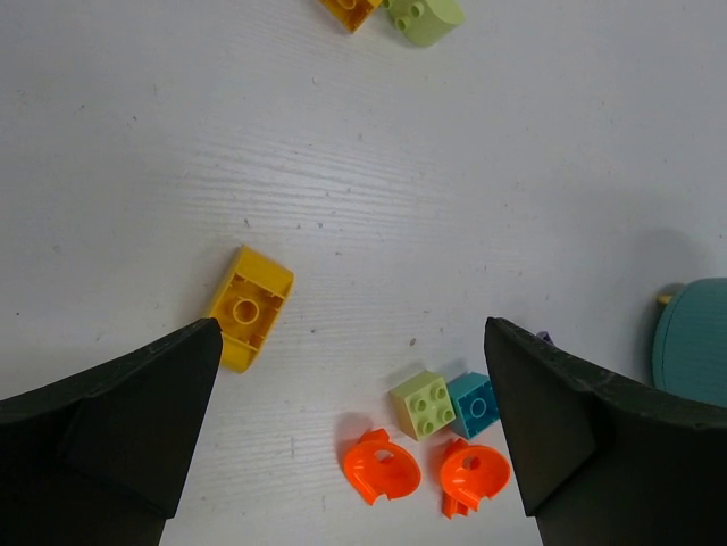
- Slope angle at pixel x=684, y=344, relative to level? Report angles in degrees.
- 84°.
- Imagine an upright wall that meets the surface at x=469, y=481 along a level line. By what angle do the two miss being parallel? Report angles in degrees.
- 82°.
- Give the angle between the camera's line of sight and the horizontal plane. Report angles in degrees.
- 64°.
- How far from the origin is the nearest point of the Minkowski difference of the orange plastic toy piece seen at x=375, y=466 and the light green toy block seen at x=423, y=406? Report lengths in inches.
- 0.4 inches.
